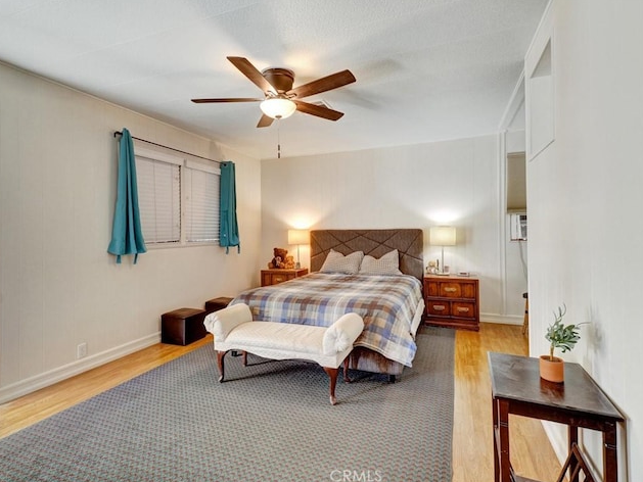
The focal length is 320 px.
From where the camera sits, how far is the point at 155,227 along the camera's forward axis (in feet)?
12.5

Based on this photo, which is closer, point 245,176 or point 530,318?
point 530,318

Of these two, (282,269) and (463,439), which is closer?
(463,439)

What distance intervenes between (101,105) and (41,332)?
7.20 ft

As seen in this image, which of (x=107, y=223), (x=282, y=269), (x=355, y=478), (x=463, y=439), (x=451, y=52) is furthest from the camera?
(x=282, y=269)

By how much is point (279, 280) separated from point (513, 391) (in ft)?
13.5

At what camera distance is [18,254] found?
8.42 ft

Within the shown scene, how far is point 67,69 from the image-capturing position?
2.63m

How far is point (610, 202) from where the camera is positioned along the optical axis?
125 centimetres

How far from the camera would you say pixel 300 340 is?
8.13 ft

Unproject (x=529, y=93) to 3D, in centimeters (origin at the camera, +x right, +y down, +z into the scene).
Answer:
(155, -110, 241)

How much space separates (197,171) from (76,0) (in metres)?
2.66

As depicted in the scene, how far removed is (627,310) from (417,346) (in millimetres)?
2614

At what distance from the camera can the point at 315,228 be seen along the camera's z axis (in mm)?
5479

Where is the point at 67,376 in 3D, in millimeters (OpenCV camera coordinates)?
(-2284, 1220, 2894)

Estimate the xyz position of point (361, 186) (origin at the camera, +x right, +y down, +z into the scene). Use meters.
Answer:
(0.63, -0.87, 5.15)

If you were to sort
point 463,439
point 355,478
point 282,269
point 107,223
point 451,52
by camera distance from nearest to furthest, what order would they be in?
point 355,478, point 463,439, point 451,52, point 107,223, point 282,269

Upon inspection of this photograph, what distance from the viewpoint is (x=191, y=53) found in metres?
2.39

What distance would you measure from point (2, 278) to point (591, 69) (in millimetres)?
3912

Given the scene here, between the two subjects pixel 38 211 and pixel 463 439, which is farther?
pixel 38 211

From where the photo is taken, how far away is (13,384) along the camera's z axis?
2530 millimetres

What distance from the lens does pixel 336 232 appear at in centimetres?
520

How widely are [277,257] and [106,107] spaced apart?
9.89 ft
